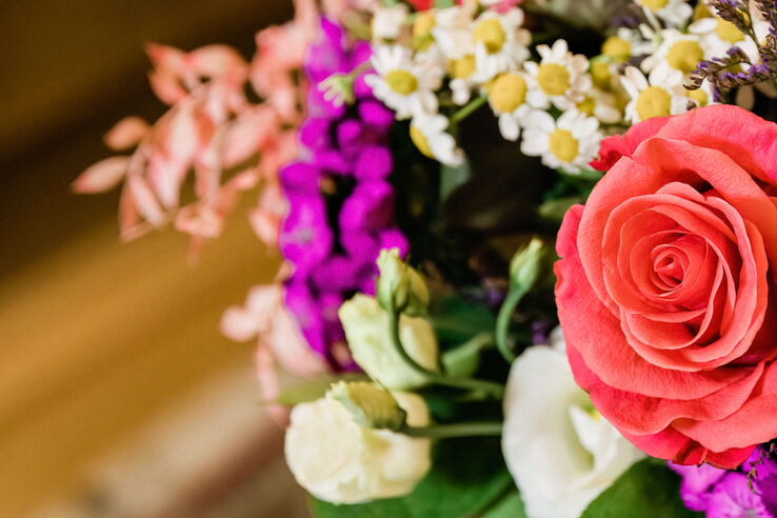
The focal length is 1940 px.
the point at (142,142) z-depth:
55 cm
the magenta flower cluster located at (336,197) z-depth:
47 cm
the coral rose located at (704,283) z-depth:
36 cm
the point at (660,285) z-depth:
37 cm
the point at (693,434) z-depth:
37 cm
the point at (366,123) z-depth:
47 cm
